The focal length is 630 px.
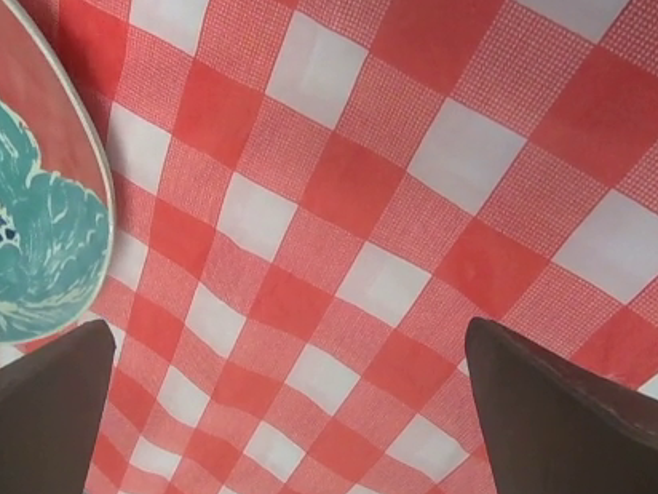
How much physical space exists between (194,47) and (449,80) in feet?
0.292

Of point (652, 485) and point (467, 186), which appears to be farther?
point (467, 186)

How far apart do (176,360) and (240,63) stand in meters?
0.161

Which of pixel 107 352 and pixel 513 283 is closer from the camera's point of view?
pixel 107 352

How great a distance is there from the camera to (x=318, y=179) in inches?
8.91

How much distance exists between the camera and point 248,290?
0.878ft

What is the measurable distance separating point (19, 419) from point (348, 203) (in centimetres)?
14.9

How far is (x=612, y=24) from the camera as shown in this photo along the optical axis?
0.171 metres

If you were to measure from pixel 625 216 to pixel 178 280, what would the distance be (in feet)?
0.599

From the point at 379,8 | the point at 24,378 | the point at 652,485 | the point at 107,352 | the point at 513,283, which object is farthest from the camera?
the point at 513,283

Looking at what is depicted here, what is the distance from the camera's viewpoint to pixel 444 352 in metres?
0.248

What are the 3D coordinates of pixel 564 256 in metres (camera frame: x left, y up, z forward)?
(-0.078, -0.003, 0.209)

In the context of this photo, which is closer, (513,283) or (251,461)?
(513,283)

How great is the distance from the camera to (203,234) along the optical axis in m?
0.260

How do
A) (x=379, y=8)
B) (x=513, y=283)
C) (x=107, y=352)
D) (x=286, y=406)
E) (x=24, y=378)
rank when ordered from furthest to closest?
1. (x=286, y=406)
2. (x=513, y=283)
3. (x=379, y=8)
4. (x=107, y=352)
5. (x=24, y=378)

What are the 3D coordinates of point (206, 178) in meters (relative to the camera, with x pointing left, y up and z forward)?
(0.048, 0.028, 0.243)

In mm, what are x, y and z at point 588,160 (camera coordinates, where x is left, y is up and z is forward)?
(-78, 26, 191)

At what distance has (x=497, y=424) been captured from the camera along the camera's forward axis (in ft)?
0.431

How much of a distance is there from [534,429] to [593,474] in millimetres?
22

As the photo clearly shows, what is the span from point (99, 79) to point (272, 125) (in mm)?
74

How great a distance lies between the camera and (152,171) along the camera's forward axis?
0.827ft

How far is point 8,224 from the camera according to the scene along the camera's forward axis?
28.9 cm

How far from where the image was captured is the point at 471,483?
0.919ft
